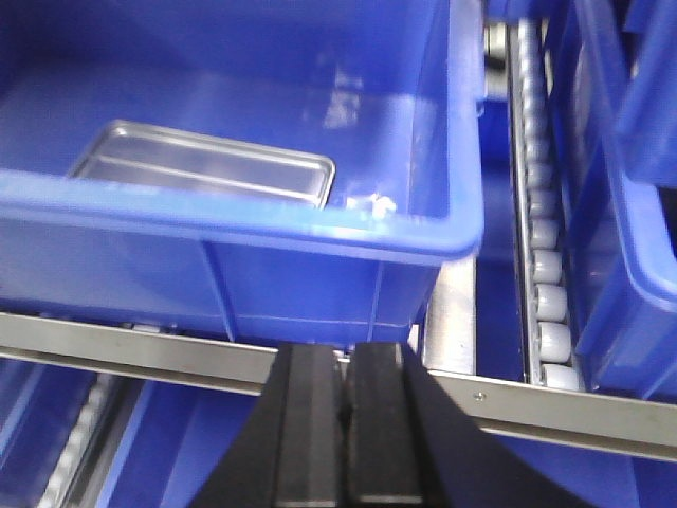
point <199, 249> vs point <527, 75> closest	point <199, 249>
point <146, 342> depth estimate (centimeters)	40
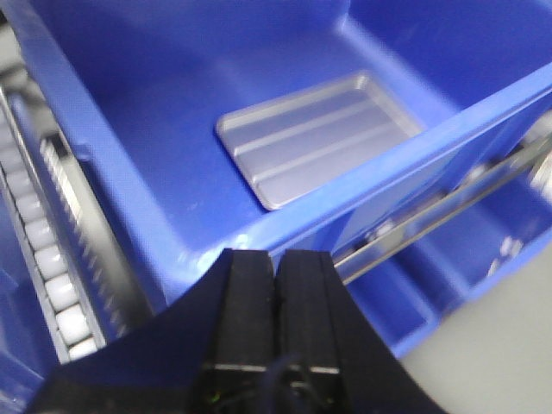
point <498, 79> vs point <252, 229> closest	point <252, 229>
point <334, 143> depth estimate (centimeters)	52
